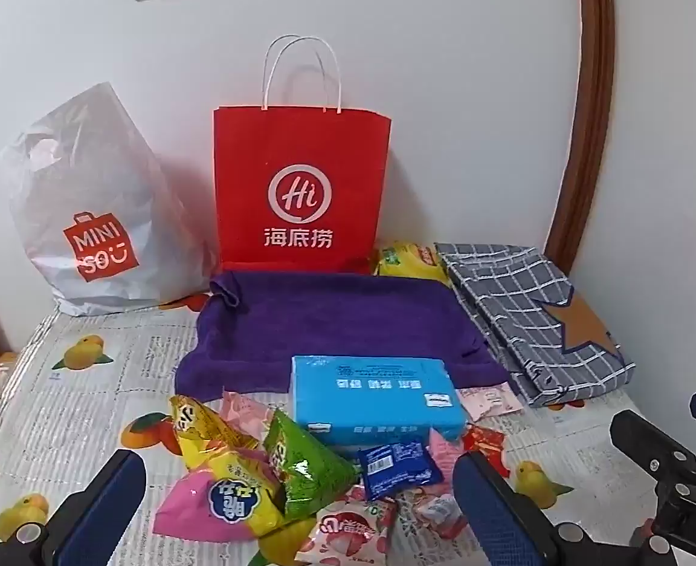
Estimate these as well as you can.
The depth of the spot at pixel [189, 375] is 34 cm.
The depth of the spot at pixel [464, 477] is 10 cm.
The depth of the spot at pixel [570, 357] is 48 cm.
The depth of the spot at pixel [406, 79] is 55 cm.
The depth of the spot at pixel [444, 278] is 61 cm.
